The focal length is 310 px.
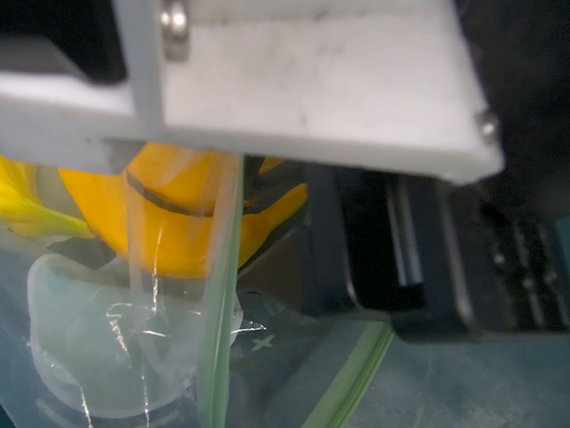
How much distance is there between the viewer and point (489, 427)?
14.9 centimetres

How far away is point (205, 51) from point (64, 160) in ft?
0.117

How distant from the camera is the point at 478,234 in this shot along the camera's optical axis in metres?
0.068

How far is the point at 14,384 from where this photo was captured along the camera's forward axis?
0.451 feet

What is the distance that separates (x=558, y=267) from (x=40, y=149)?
10.4cm

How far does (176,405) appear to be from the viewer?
0.140 m

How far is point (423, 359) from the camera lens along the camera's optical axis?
158mm

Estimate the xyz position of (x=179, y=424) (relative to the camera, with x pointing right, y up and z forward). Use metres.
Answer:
(-0.051, -0.095, 0.137)

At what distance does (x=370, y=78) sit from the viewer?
0.053 m

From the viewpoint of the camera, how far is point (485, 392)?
154 millimetres

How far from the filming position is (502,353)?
162 mm

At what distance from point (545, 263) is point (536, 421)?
0.400ft

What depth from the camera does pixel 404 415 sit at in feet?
0.484

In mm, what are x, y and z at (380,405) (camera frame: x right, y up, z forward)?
(42, -83, 148)

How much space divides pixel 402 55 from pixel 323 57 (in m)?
0.013

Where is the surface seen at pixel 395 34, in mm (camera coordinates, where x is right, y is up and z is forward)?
(16, 25, 56)

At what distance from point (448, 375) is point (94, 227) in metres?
0.178
